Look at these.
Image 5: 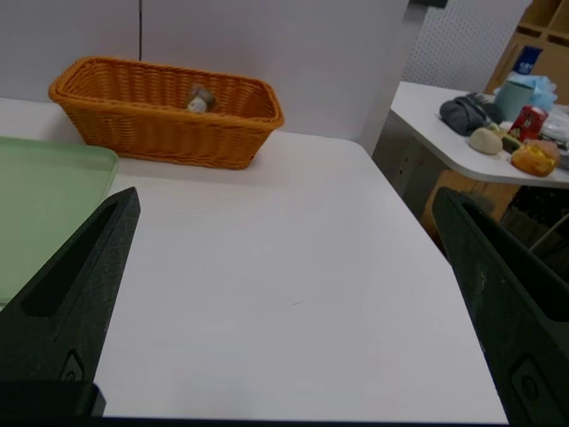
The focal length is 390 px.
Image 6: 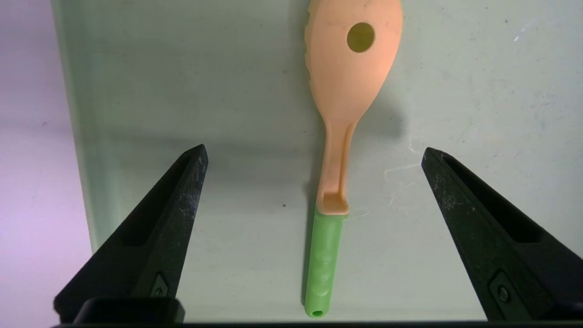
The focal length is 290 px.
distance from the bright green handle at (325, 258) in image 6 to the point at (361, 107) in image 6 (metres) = 0.081
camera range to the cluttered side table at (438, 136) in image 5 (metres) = 0.831
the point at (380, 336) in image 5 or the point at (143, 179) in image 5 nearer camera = point at (380, 336) in image 5
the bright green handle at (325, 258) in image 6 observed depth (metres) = 0.155
